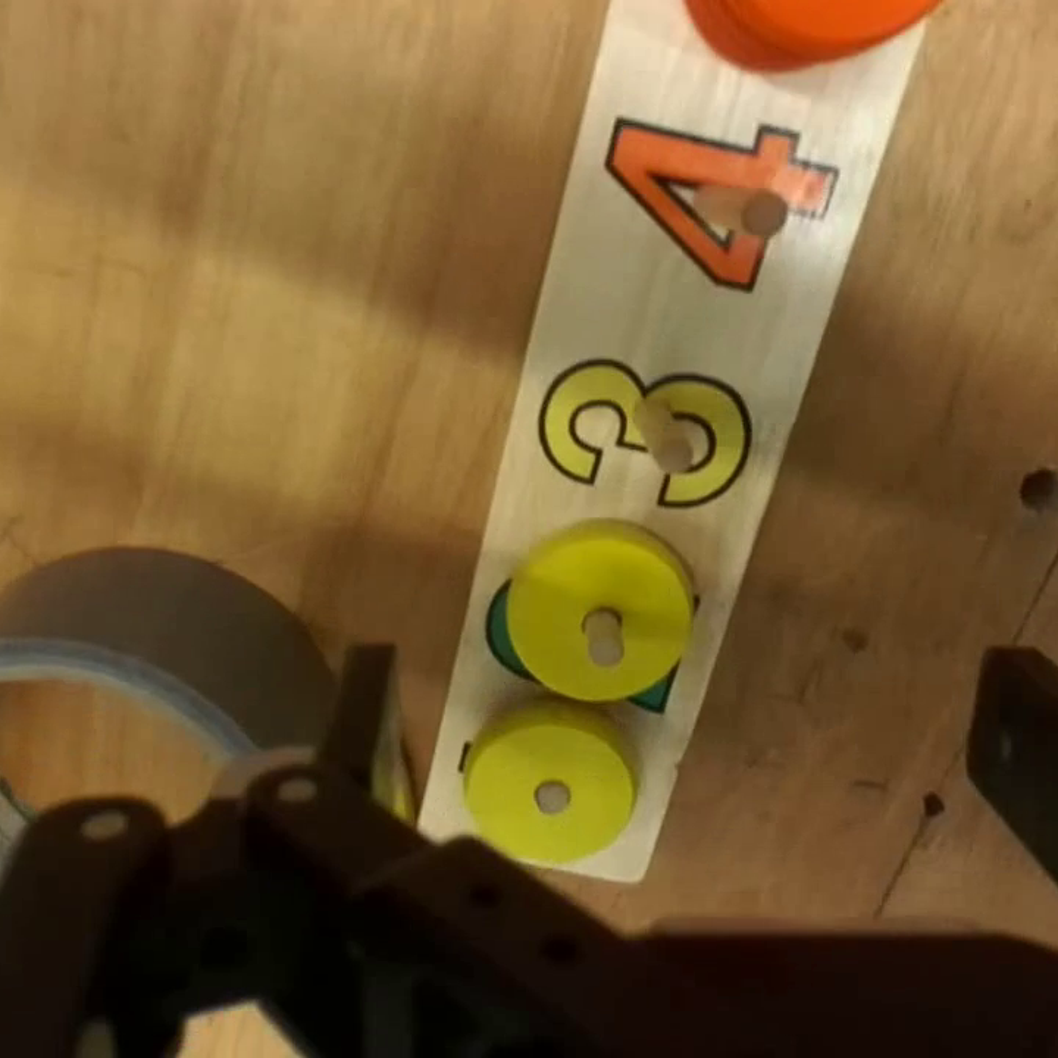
Please work out how wide the yellow disc is. Answer: 3.7 cm
At what distance from the camera does the numbered wooden peg board appear? Answer: 21.3 cm
how far apart the yellow disc seen at x=515, y=803 and the numbered wooden peg board seen at x=675, y=325 Answer: 10.5 cm
